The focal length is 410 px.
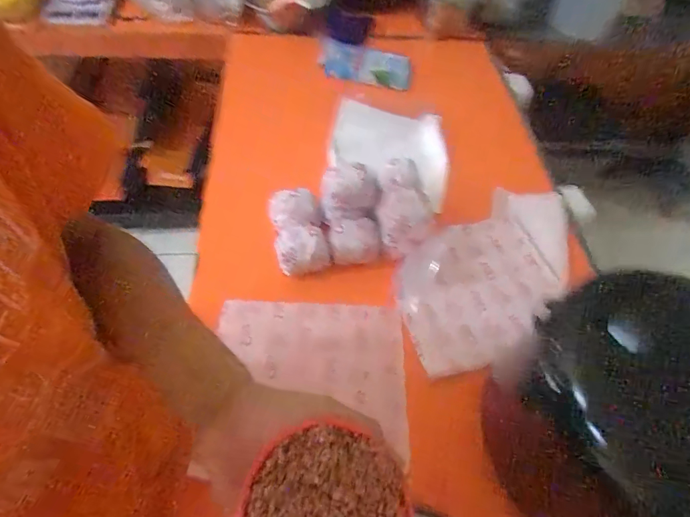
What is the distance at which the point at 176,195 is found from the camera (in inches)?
63.34

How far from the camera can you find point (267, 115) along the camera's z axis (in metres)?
1.212

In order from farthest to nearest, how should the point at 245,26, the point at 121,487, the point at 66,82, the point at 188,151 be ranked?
1. the point at 188,151
2. the point at 66,82
3. the point at 245,26
4. the point at 121,487

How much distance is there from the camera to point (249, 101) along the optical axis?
3.935 ft

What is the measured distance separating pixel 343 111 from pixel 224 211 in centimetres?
69.2

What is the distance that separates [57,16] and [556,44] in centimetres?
130.4

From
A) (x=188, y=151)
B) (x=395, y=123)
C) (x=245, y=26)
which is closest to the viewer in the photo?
(x=395, y=123)

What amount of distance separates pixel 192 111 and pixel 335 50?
51.7cm

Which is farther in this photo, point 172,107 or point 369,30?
point 172,107

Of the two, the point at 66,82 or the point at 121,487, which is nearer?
the point at 121,487

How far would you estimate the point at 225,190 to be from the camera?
1.414 metres

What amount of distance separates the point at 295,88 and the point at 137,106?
551mm

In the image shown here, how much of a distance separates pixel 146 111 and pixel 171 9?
391 mm

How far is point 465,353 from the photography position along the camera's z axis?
616mm

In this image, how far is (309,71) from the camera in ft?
3.489

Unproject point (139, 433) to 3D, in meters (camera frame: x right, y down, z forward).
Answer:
(-0.214, 0.182, 0.437)

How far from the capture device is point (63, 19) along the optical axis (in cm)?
109.6

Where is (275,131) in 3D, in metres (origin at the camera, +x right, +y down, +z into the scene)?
(-0.208, -0.382, 1.239)

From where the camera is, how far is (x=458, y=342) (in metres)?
0.626

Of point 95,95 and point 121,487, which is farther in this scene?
point 95,95

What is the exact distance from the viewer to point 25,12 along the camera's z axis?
1.096 metres

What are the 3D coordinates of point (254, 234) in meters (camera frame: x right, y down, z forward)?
(-0.329, -0.087, 1.511)

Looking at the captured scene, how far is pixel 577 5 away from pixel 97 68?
1292mm
